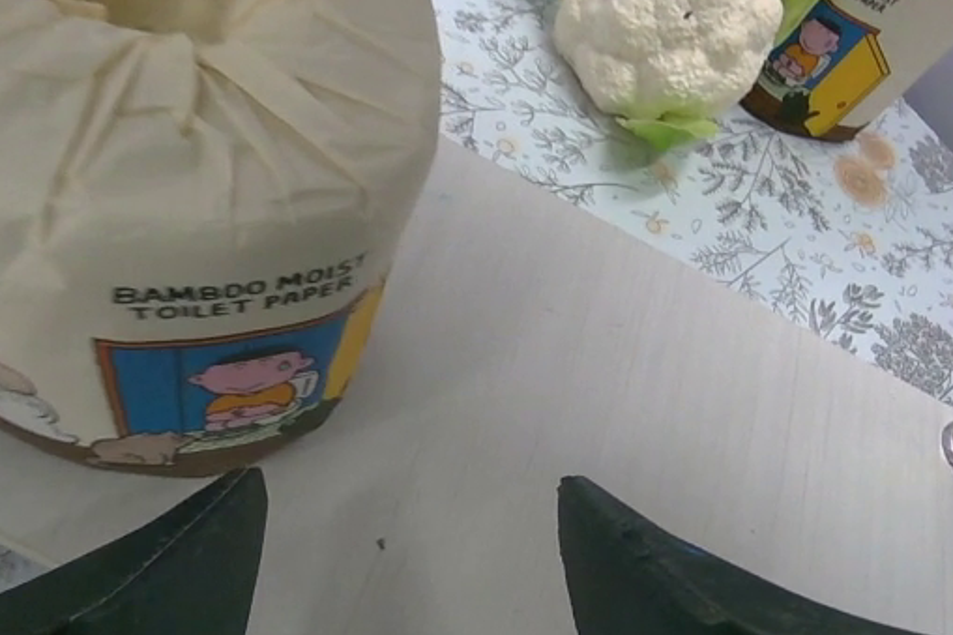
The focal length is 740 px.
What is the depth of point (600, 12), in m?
0.385
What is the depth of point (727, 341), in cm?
28.2
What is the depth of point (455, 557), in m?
0.215
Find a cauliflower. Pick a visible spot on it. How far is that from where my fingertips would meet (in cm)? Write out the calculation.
Where the fingertips would meet: pixel (409, 491), depth ≈ 14.9 cm
Cauliflower: pixel (665, 29), depth ≈ 36.6 cm
Ahead = object depth - fingertip depth = 36.6 - 14.9 = 21.7 cm
Right of the fingertips ≈ 12.7 cm
Down from the fingertips ≈ -20.6 cm
Straight-line distance = √(ahead² + right² + down²) = √(21.7² + 12.7² + (-20.6)²) = 32.5 cm
